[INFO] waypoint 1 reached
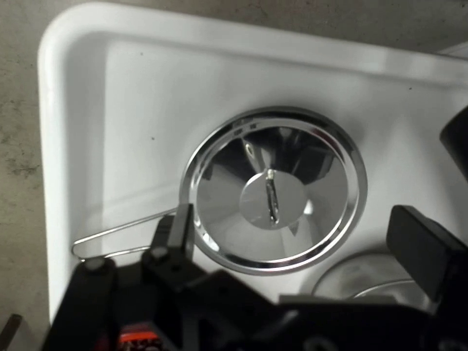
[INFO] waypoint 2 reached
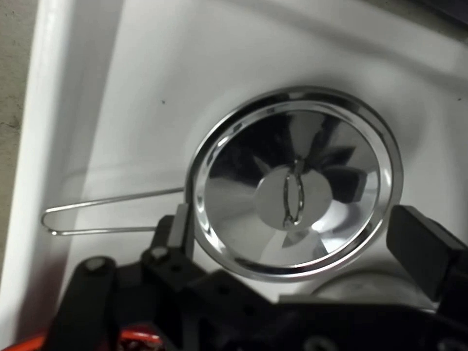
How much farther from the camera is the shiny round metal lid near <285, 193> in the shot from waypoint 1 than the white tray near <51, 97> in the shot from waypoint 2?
5.0 centimeters
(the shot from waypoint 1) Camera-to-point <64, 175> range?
Approximately 18.3 centimeters
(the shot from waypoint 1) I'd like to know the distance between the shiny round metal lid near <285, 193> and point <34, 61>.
Approximately 93.2 centimeters
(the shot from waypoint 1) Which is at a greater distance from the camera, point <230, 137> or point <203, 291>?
Point <230, 137>
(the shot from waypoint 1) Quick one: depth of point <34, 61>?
Approximately 89.4 centimeters
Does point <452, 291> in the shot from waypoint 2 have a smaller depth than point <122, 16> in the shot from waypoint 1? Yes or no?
Yes
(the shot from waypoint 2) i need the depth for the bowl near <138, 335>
Approximately 15.4 centimeters
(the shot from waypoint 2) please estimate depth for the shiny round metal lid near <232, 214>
Approximately 17.2 centimeters
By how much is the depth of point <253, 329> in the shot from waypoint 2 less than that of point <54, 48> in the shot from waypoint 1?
8.3 centimeters
